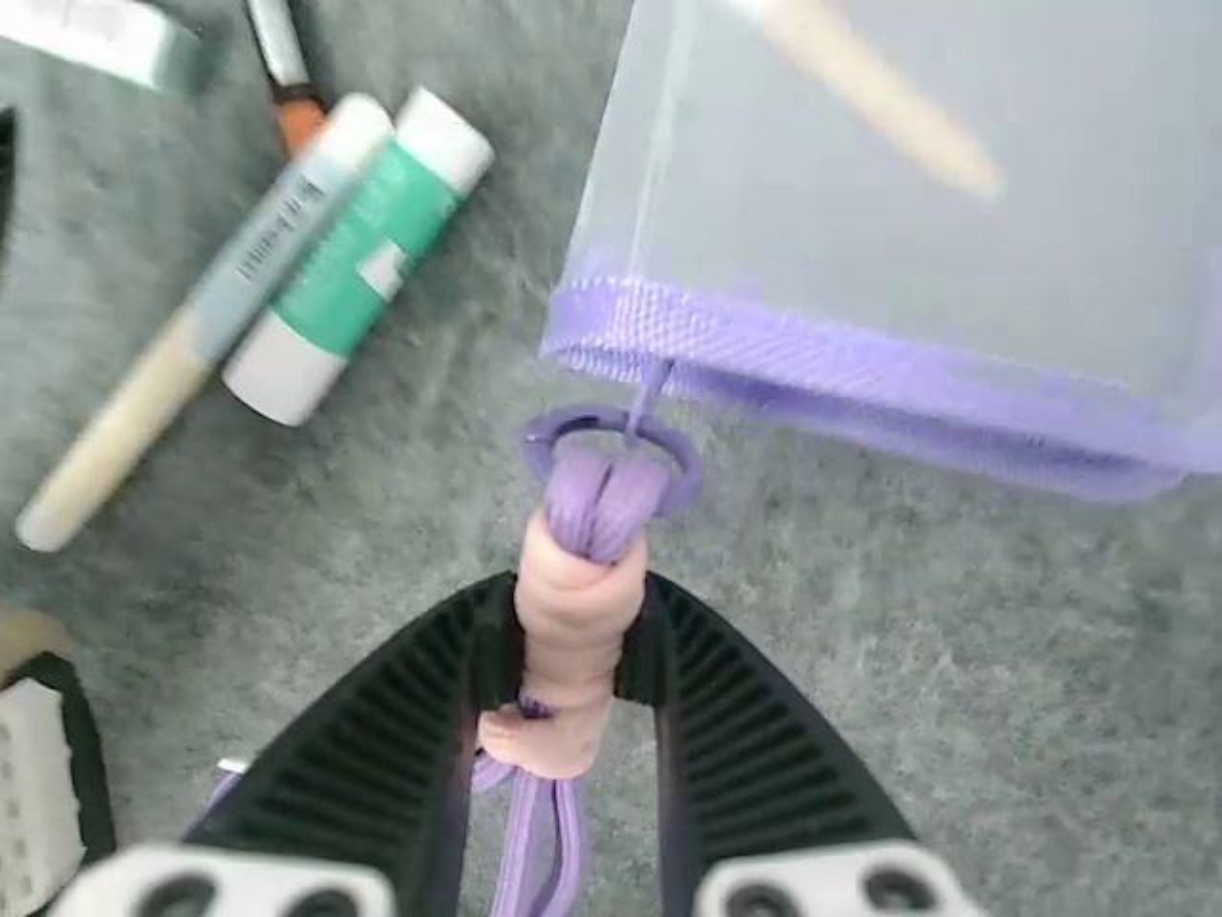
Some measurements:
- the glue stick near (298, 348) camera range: 0.198 m.
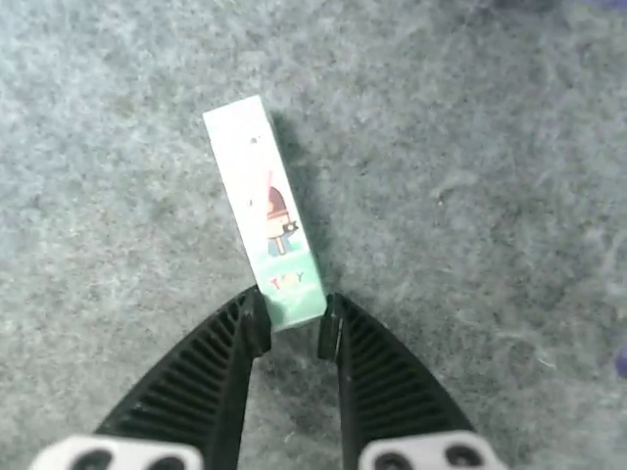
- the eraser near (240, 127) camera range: 0.110 m.
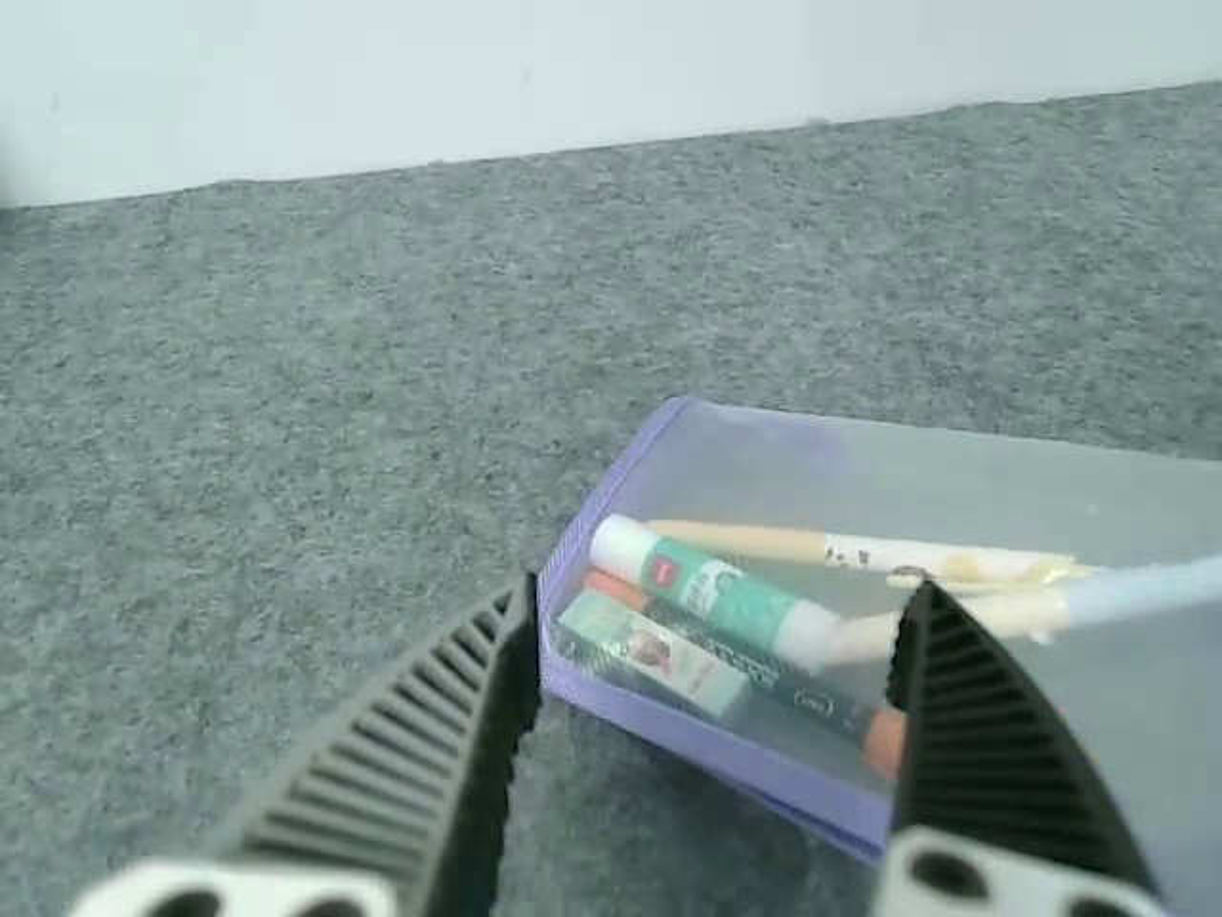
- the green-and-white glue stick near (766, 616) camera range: 0.254 m.
